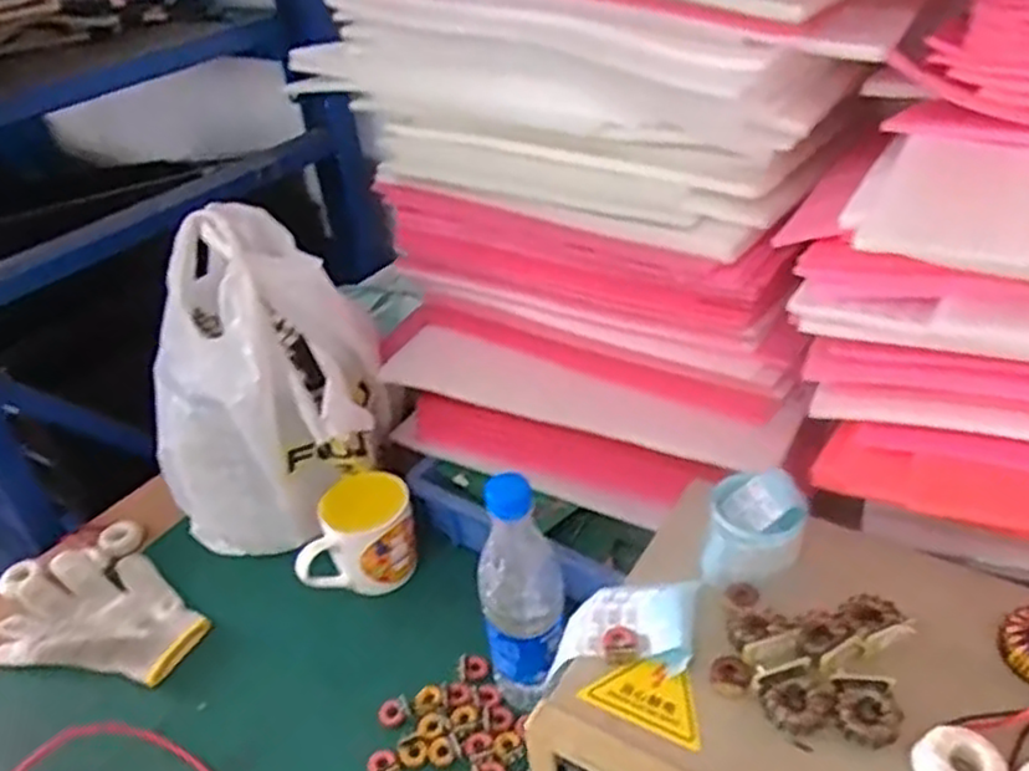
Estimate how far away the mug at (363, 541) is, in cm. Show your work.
Endpoints: (364, 470), (364, 595)
Physical size ≈ 12.2 cm
Size in pixels = 595 − 470 = 125 px
Focal length ≈ 820 px
Distance = focal length × physical size / size in pixels = 820 × 12.2 / 125 = 80.0 cm
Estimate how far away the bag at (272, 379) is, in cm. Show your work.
Endpoints: (252, 205), (270, 555)
Physical size ≈ 34.9 cm
Size in pixels = √((270 − 252)² + (555 − 205)²) = 350 px
Distance = focal length × physical size / size in pixels = 820 × 34.9 / 350 = 81.8 cm
